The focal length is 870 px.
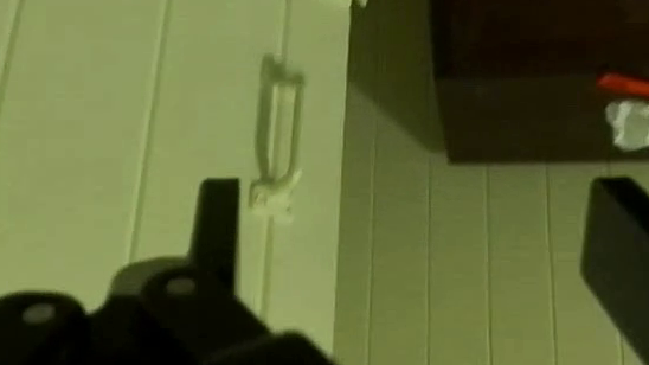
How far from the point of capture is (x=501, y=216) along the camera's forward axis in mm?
1209

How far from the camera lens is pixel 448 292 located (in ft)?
3.895

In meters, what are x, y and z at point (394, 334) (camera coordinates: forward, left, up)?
(1.177, -0.091, -0.199)

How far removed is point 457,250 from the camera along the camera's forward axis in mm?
1204

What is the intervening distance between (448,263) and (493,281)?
6.2 cm

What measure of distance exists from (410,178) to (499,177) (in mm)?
122

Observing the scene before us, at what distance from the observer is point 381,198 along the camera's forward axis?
124.7 centimetres

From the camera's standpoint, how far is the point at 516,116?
3.538 feet

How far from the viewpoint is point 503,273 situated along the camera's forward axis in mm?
1185

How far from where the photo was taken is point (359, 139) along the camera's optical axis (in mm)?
1283

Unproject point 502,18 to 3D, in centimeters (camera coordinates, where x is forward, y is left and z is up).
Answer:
(95.3, -19.3, 18.0)

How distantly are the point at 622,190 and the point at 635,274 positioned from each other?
0.016m

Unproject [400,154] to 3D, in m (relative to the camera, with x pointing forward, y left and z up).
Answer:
(1.263, -0.108, 0.041)

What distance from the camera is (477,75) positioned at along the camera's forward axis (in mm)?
986

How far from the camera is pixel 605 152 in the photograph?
1.165m
